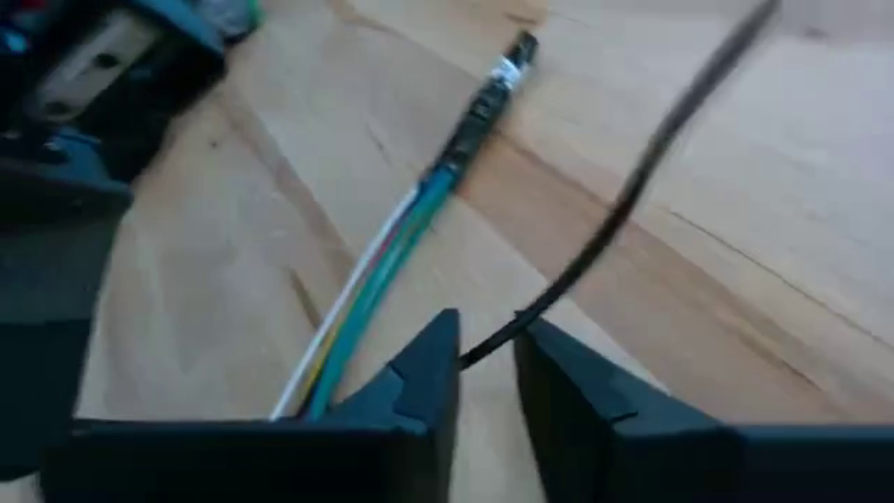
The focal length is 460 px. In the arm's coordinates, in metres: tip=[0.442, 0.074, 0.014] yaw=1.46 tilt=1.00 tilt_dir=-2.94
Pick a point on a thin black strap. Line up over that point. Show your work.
Thin black strap: pixel (622, 213)
Where the gripper would land: (521, 360)
Offset right in the picture ≈ 0.035 m
Offset up in the picture ≈ 0.040 m
Picture right, in the arm's axes = (cos(yaw), sin(yaw)) = (cos(1.46), sin(1.46)) = (0.111, 0.994)
Picture up, in the arm's axes = (-sin(yaw), cos(yaw)) = (-0.994, 0.111)
Move = offset right * picture right + offset up * picture up = 0.035 * (0.111, 0.994) + 0.040 * (-0.994, 0.111) = (-0.036, 0.039) m
Target = tip + move = (0.442, 0.074) + (-0.036, 0.039) = (0.406, 0.113) m
Distance to move = sqrt((-0.036)^2 + 0.039^2) = 0.053 m
Lined up to begin with (within 0.02 m)? 0.053 >= 0.02, so no
